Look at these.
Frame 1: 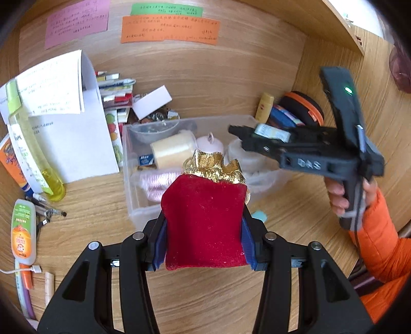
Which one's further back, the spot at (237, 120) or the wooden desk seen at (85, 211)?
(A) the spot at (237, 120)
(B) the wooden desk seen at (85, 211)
A
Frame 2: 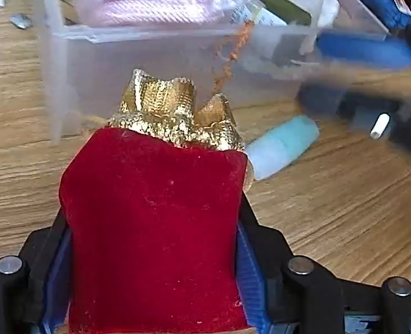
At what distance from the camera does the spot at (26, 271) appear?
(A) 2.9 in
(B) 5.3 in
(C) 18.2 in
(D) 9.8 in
A
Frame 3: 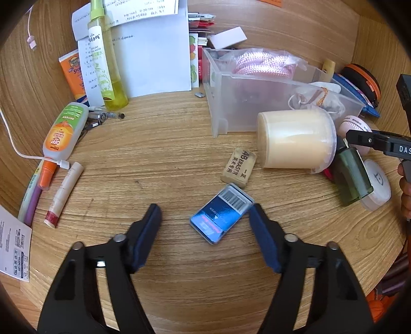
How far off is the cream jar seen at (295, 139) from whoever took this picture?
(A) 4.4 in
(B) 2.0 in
A
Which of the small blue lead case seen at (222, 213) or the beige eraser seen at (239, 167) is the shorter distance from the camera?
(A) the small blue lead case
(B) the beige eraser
A
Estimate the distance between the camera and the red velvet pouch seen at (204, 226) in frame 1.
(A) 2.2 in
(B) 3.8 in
B
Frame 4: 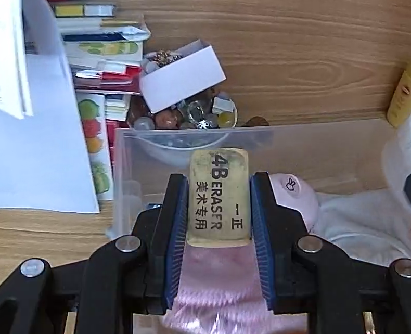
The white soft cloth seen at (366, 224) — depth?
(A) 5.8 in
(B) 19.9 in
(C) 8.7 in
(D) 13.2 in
C
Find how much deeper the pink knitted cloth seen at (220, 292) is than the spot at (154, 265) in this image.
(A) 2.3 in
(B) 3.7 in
A
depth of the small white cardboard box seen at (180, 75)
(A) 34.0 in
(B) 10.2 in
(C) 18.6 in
B
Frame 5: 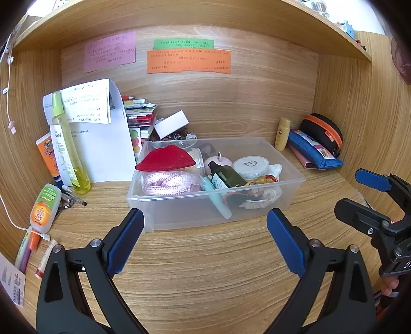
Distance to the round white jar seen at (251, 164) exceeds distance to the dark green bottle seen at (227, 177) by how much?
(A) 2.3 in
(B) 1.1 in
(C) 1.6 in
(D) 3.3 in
C
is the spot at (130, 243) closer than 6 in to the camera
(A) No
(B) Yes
B
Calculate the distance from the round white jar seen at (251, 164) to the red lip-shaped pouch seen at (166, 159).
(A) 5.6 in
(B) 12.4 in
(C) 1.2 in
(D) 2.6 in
A
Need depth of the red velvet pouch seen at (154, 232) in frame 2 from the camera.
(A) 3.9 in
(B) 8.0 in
A
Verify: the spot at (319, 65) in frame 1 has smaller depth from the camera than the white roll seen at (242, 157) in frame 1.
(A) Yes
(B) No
B
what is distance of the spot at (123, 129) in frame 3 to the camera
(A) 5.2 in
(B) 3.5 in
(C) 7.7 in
C
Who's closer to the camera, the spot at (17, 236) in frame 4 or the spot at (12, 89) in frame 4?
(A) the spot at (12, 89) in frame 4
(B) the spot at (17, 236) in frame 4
A
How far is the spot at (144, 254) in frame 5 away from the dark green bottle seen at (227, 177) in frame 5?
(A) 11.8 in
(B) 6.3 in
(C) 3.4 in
B
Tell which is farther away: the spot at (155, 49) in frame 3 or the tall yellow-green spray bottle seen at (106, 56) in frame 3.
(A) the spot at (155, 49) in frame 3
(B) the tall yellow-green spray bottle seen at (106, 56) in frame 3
A
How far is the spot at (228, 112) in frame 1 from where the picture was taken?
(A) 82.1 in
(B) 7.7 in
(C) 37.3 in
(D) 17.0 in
D
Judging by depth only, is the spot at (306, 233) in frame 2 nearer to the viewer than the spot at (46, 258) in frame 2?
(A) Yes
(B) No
B
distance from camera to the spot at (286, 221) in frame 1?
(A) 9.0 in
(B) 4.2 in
A
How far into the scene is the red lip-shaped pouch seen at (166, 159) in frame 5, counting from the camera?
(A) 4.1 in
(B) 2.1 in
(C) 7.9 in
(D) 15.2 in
C
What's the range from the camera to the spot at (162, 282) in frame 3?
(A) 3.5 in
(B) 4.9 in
A
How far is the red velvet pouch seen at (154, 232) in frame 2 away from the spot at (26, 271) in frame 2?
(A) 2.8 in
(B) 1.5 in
B
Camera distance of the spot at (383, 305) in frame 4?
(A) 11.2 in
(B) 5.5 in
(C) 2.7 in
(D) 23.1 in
C
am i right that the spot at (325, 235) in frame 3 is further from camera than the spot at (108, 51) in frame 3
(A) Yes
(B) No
B
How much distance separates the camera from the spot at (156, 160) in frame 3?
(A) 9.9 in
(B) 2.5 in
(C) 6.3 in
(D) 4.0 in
C
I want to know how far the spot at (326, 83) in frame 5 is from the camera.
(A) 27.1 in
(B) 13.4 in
B
